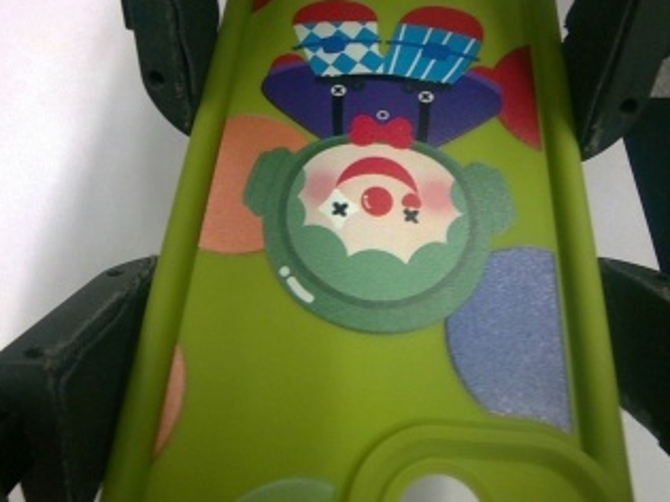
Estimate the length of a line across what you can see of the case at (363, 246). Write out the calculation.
Real size ≈ 7.1 cm
Edge pixels: (164, 246), (594, 246)
Size in pixels = 594 - 164 = 430 px
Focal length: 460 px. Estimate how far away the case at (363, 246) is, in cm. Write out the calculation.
Depth = focal length × real size / size in pixels = 460 × 7.1 / 430 = 7.6 cm
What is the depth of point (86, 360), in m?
0.060
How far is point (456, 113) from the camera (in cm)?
9.1
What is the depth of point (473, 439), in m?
0.069
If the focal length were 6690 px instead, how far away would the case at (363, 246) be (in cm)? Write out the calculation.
Depth = focal length × real size / size in pixels = 6690 × 7.1 / 430 = 110.5 cm
